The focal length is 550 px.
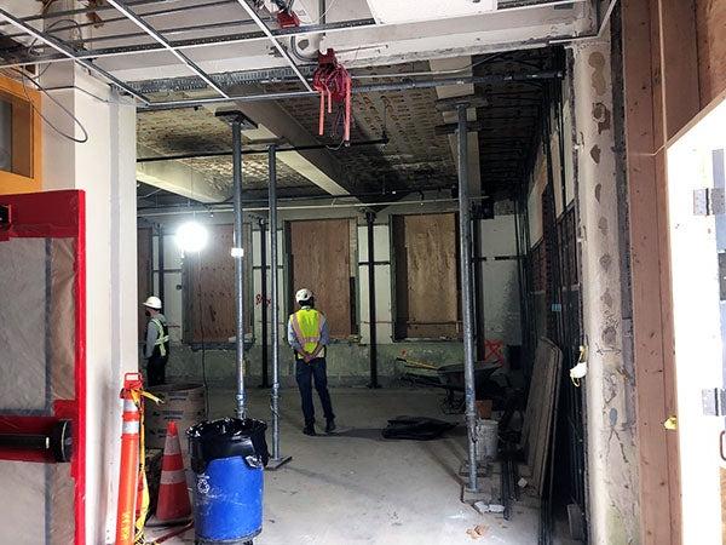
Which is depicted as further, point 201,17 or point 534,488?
point 534,488

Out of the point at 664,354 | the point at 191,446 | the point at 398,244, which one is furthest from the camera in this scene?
the point at 398,244

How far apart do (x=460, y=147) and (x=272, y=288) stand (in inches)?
80.2

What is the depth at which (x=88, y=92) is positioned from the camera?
3139 millimetres

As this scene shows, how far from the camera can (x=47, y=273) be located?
2617 millimetres

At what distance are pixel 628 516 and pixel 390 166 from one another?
568cm

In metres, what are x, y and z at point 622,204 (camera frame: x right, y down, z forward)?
(1.25, -0.33, 2.66)

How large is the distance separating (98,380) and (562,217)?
126 inches

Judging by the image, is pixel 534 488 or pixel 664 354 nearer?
pixel 664 354

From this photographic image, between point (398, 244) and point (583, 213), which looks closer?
point (583, 213)

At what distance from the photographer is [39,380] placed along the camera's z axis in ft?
8.52

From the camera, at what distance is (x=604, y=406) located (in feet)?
8.79

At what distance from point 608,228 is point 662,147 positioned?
1.71 feet

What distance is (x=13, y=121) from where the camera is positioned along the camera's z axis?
302 cm

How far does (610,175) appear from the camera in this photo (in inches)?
106

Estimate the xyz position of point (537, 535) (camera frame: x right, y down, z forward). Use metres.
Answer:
(1.02, 1.53, 3.21)

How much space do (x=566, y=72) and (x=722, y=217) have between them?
137cm

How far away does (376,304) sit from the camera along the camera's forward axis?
9023mm

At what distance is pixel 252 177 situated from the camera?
803cm

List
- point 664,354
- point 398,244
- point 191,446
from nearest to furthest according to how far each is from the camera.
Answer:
point 664,354 → point 191,446 → point 398,244

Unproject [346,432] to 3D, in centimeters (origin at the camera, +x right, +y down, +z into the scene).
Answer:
(-17, 169, 580)

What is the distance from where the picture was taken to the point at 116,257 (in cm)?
329

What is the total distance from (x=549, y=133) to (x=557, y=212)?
66 cm
